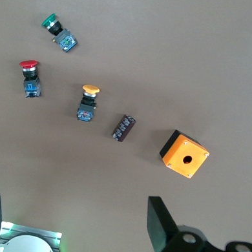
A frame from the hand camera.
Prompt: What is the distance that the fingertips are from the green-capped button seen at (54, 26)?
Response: It's 43.0 cm.

